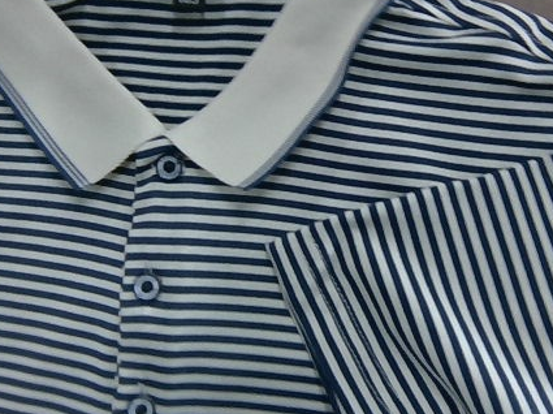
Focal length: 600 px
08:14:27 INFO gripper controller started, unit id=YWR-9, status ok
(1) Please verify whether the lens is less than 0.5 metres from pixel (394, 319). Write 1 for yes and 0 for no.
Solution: 1
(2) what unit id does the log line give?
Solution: the unit id is YWR-9.
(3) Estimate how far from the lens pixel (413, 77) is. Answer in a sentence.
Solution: Pixel (413, 77) sits about 0.24 metres away.
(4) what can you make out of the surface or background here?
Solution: fabric fills almost the whole view, with just a bit of plain greyish background at the top right corner.
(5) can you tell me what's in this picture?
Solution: it's a close-up of a navy and white striped polo shirt with a plain pale collar, a few buttons down the front and one sleeve folded across it.
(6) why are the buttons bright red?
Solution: they aren't red, the buttons are a bluish colour.
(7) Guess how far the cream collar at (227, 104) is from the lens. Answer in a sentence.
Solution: The camera is 0.25 metres from the cream collar at (227, 104).
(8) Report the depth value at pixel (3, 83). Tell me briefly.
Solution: Roughly 0.27 metres.
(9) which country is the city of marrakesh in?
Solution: marrakesh is in morocco.
